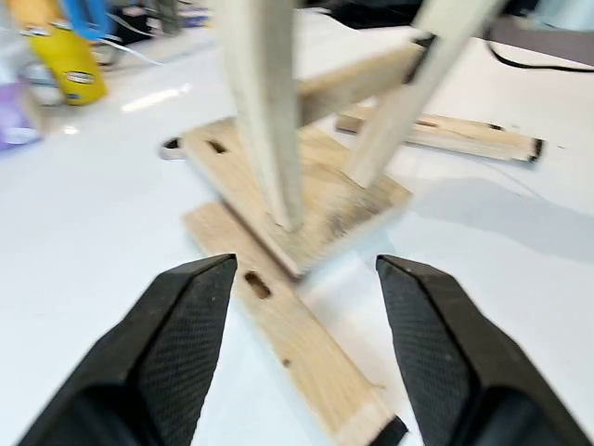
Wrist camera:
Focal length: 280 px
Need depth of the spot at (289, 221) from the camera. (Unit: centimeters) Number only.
21.2
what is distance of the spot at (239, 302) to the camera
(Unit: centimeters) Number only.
19.6
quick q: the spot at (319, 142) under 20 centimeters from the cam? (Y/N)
N
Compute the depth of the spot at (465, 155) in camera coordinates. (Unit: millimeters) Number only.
326
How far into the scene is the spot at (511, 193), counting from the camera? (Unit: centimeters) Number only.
28.5
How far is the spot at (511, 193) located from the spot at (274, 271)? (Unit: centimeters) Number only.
25.5
